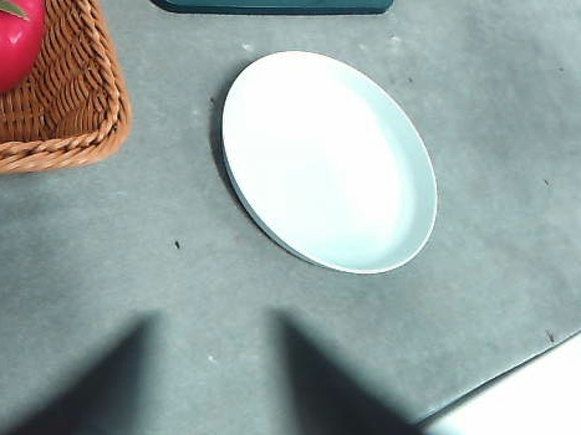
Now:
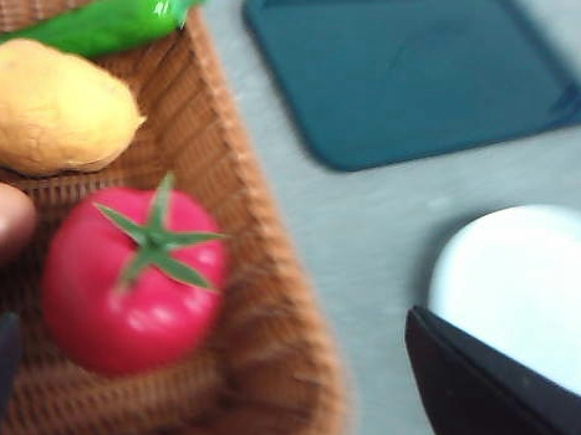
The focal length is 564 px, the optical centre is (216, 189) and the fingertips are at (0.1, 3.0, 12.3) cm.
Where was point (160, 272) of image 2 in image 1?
out of view
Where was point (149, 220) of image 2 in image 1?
out of view
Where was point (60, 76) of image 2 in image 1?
out of view
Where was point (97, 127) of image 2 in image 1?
out of view
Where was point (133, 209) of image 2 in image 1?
out of view
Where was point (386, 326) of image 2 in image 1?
[190, 123]
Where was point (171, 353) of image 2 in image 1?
out of view
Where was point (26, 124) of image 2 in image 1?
out of view
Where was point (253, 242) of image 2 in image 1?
[75, 16]
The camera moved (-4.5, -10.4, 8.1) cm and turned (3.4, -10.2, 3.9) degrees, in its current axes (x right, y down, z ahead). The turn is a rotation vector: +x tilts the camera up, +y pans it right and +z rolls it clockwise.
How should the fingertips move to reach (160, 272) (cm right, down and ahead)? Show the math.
Match in image 1: out of view, so can't triangulate
Depth ≈ 22.8 cm
Right of the camera = (x − centre x) × depth / focal length = (160 − 216) × 22.8 / 564 = -2.3 cm
Down from the camera = (y − centre y) × depth / focal length = (272 − 189) × 22.8 / 564 = 3.4 cm
From the fingertips = (right, down, depth) − fingertips = (-2.3, 3.4, 22.8) − (0.1, 3.0, 12.3) = (-2.4, 0.4, 10.5) cm
Between the fingers? no
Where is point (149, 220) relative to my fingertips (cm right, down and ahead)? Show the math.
Match in image 1: out of view, so can't triangulate
Depth ≈ 23.6 cm
Right of the camera = (x − centre x) × depth / focal length = (149 − 216) × 23.6 / 564 = -2.8 cm
Down from the camera = (y − centre y) × depth / focal length = (220 − 189) × 23.6 / 564 = 1.3 cm
From the fingertips = (right, down, depth) − fingertips = (-2.8, 1.3, 23.6) − (0.1, 3.0, 12.3) = (-2.9, -1.7, 11.3) cm
Between the fingers? no
